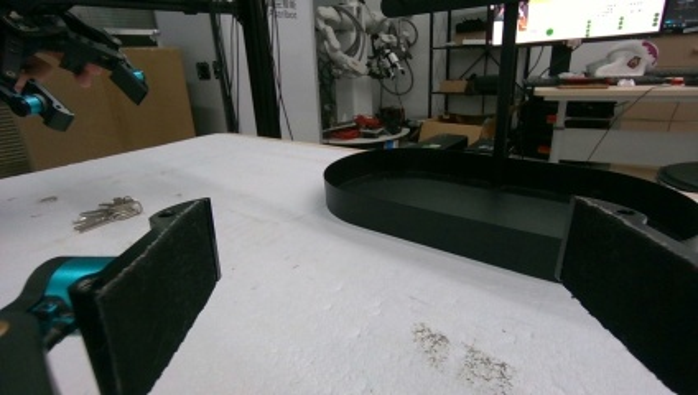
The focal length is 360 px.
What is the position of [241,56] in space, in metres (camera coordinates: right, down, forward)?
(-0.598, -0.778, 1.981)

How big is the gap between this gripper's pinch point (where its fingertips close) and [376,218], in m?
0.177

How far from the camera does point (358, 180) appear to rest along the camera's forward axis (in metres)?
0.409

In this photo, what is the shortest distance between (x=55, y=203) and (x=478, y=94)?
2.984 metres

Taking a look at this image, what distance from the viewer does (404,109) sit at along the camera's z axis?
140.55 inches

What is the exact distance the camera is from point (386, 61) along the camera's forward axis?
305.5 centimetres

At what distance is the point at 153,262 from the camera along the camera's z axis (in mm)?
66

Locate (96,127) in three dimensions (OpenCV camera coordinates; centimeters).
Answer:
(-121.3, -33.3, 170.6)

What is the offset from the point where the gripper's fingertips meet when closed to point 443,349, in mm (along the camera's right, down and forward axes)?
(37, 68, 62)

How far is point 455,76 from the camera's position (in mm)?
3237

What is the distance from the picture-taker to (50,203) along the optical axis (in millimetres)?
403

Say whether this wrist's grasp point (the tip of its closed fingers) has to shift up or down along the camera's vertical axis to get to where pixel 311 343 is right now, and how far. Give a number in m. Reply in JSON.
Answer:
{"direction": "down", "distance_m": 0.068}

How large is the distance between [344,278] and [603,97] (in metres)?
1.305

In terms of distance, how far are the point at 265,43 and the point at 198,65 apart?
3.302 ft

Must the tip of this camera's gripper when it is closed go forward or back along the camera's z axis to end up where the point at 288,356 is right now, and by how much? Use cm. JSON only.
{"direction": "forward", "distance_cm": 6.3}

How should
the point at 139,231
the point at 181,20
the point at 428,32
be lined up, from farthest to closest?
the point at 428,32 → the point at 181,20 → the point at 139,231

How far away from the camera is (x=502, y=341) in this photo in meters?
0.176

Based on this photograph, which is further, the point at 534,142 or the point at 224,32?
the point at 534,142

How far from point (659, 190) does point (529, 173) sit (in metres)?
0.099

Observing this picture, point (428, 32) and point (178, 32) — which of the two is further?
point (428, 32)

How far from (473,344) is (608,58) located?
5.822 ft

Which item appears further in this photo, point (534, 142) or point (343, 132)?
point (343, 132)

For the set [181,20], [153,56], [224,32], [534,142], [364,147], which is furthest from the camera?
[364,147]

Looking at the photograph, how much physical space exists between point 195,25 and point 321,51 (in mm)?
1014

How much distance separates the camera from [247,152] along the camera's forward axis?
1.893ft

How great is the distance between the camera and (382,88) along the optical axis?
3.601 meters

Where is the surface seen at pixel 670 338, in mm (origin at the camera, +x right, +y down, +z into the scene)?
(56, 24, 61)
